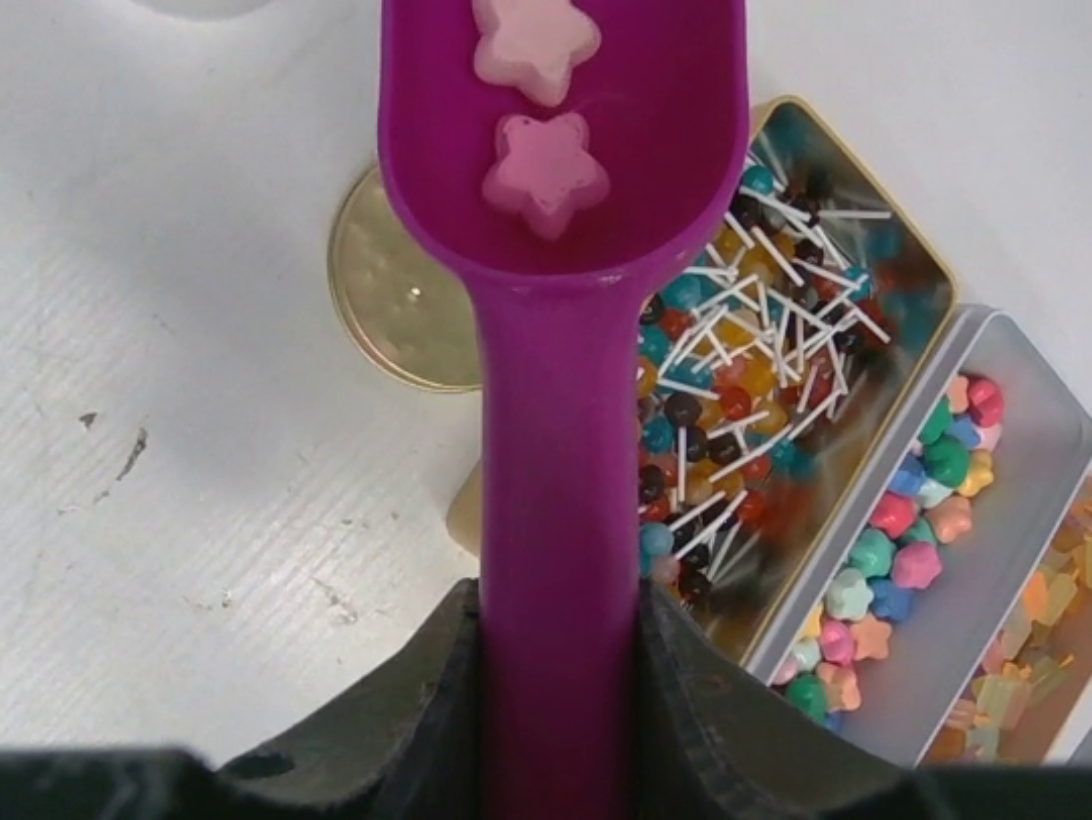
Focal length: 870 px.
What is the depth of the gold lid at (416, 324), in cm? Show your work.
Actual span ≈ 6.9 cm
Endpoints: (338, 216), (464, 391)
Span in the image = √((464 - 338)² + (391 - 216)²) = 216 px
Distance = focal length × actual span / span in the image = 870 × 6.9 / 216 = 27.8 cm
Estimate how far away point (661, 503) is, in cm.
33.7
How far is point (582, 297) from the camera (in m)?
0.12
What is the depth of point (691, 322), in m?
0.33
